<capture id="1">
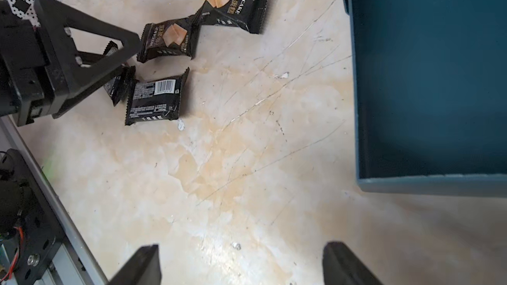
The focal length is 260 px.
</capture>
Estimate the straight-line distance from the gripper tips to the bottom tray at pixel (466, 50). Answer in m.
0.203 meters from the fingertips.

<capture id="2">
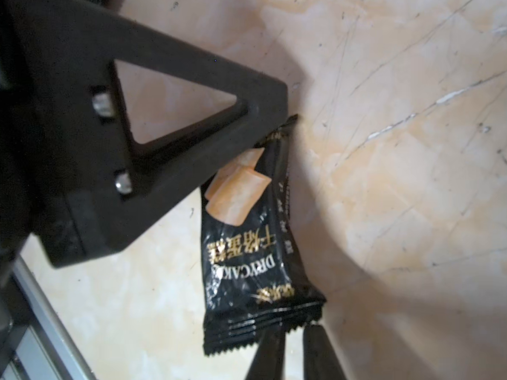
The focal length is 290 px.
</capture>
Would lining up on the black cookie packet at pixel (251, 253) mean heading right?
no

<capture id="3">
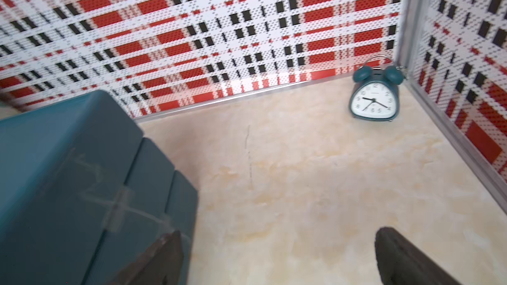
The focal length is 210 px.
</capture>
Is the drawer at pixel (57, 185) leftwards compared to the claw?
yes

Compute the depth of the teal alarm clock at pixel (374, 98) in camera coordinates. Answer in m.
Somewhere near 0.383 meters.

